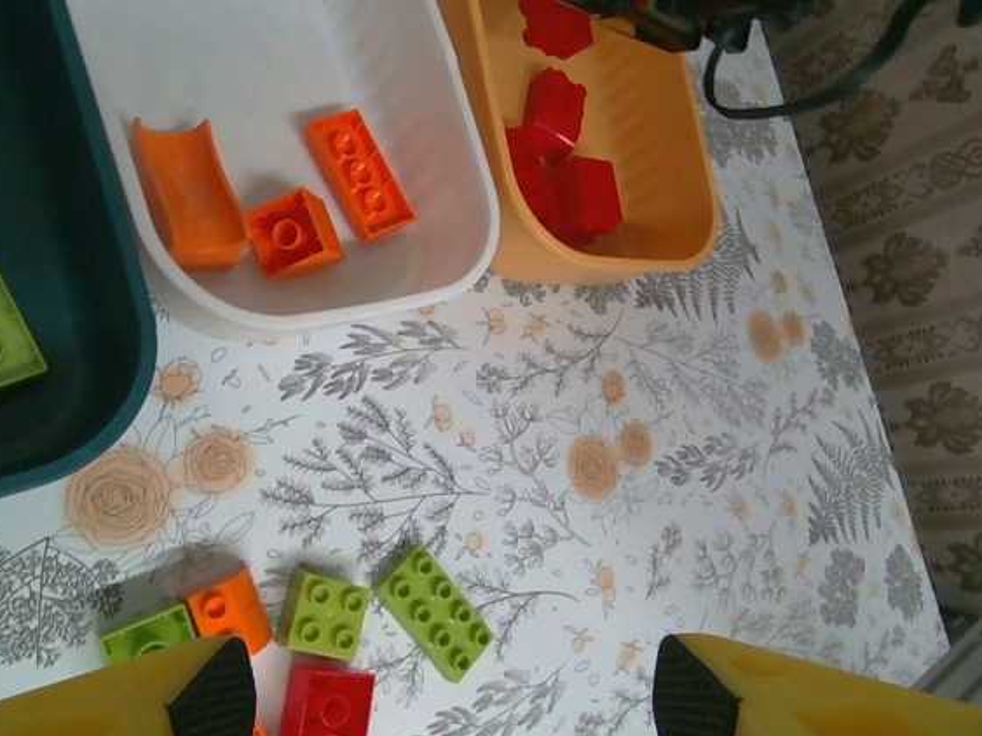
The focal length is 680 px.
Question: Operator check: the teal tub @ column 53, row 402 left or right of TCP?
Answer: Left.

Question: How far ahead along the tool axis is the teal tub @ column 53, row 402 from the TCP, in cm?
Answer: Approximately 17.2 cm.

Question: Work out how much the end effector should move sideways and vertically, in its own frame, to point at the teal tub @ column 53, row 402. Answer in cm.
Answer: 15.5 cm left, 3.8 cm down.

